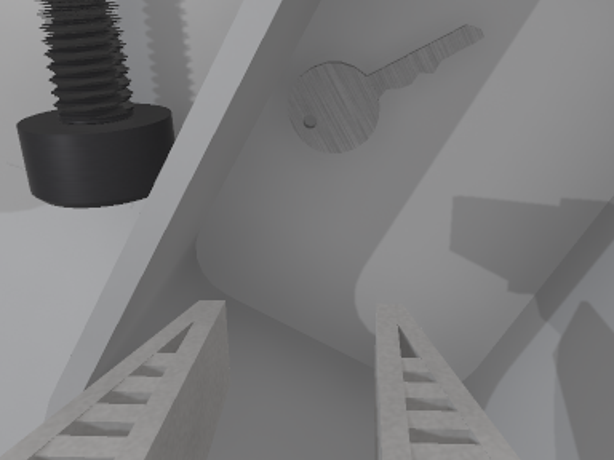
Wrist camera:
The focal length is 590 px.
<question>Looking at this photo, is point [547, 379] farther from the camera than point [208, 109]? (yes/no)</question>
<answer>yes</answer>
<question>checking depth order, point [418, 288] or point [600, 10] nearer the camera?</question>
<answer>point [600, 10]</answer>
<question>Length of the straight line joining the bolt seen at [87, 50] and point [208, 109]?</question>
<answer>3.1 inches</answer>
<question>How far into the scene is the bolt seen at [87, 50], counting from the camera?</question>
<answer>5.9 inches</answer>
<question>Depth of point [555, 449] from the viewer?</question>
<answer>5.7 inches</answer>
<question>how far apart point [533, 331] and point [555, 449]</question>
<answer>1.7 inches</answer>
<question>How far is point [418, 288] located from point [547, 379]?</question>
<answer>1.9 inches</answer>
